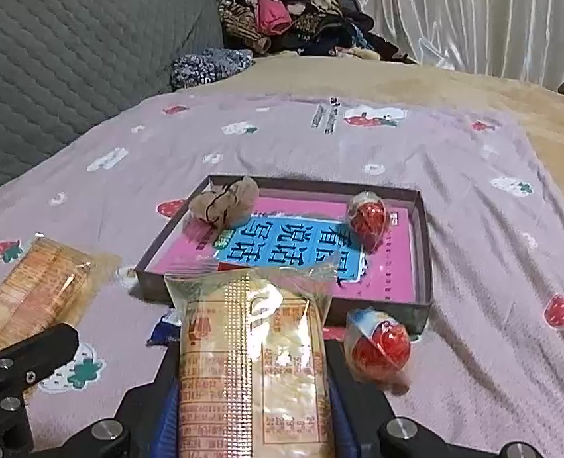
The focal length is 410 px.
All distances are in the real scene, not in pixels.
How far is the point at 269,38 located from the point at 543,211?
154.4 centimetres

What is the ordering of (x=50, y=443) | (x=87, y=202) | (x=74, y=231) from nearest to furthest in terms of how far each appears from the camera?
1. (x=50, y=443)
2. (x=74, y=231)
3. (x=87, y=202)

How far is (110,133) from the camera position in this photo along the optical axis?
81.7 cm

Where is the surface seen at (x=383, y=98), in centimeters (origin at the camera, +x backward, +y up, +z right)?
(-104.0, 35.2, 27.6)

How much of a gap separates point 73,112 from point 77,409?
85.1 centimetres

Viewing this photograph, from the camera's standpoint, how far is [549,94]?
1254 millimetres

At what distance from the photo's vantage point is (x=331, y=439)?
0.088 m

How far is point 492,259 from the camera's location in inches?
17.23

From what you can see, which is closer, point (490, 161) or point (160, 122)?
point (490, 161)

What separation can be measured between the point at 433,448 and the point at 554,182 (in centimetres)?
72.5

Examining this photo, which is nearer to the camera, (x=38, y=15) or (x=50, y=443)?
(x=50, y=443)

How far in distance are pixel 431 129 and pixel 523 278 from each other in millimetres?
471

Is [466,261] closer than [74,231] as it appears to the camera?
Yes

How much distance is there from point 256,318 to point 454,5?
2.672 metres

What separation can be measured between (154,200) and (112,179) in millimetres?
123

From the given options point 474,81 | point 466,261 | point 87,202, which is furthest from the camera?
point 474,81

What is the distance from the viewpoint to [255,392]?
0.093 meters

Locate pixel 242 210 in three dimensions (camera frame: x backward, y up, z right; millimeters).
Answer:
(-511, 23, -49)

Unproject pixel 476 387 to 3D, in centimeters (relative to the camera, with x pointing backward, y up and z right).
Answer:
(-29.2, -12.9, 16.3)

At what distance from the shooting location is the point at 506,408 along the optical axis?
26.7 cm

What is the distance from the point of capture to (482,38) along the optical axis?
85.33 inches

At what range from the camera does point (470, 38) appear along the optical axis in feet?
7.151

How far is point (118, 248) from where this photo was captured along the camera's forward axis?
48.2 cm
